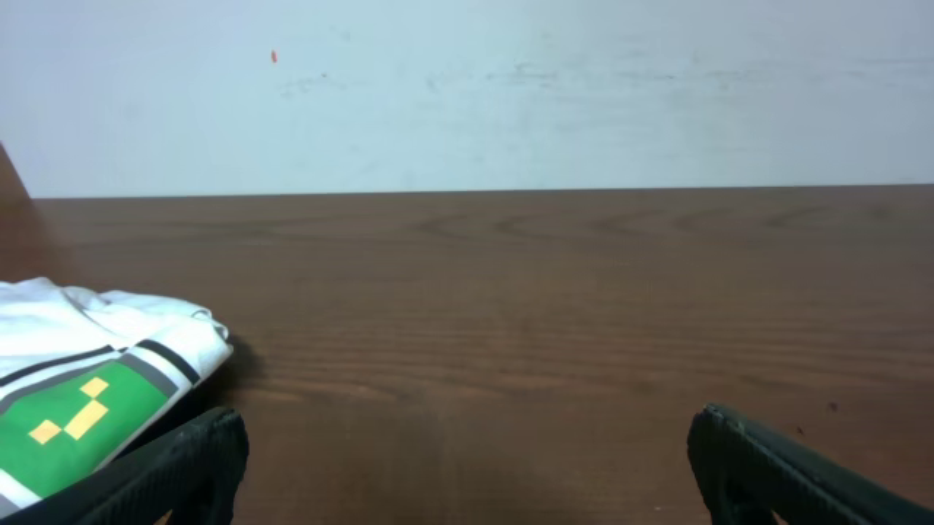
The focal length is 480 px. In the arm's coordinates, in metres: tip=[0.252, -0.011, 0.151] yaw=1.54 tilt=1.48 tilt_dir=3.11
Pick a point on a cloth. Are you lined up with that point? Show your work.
Cloth: at (108, 352)
Going straight down, the gripper lands: below the picture
Gap right in the picture ~ -0.197 m
Gap up in the picture ~ 0.129 m
Picture right, in the arm's axes = (cos(yaw), sin(yaw)) = (cos(1.54), sin(1.54)) = (0.031, 1.000)
Picture up, in the arm's axes = (-sin(yaw), cos(yaw)) = (-1.000, 0.031)
Move = gap right * picture right + gap up * picture up = -0.197 * (0.031, 1.000) + 0.129 * (-1.000, 0.031) = (-0.135, -0.193) m
Goal = tip + move = (0.252, -0.011) + (-0.135, -0.193) = (0.117, -0.204) m
Length of the move = sqrt((-0.135)**2 + (-0.193)**2) = 0.236 m
Lined up (within 0.02 m)? 0.236 >= 0.02, so no
